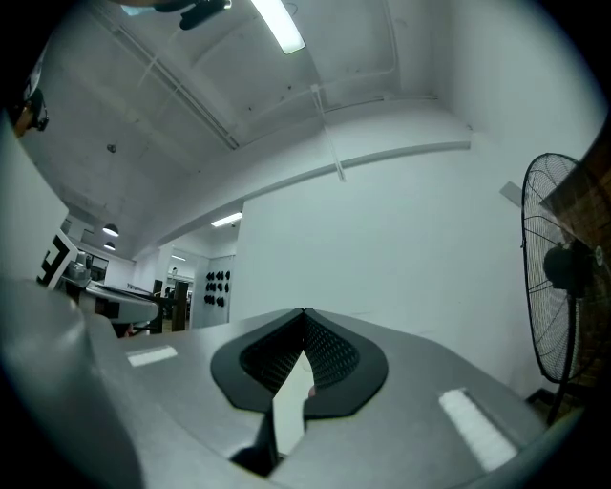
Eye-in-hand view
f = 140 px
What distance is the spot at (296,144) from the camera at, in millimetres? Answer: 1342 mm.
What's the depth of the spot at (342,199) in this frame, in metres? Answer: 0.962 m.
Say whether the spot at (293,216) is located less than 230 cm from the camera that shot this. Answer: Yes.
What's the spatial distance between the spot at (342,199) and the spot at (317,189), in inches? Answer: 8.8 in.
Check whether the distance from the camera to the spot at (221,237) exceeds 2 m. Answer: Yes.
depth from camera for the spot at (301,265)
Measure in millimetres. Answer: 909 mm.
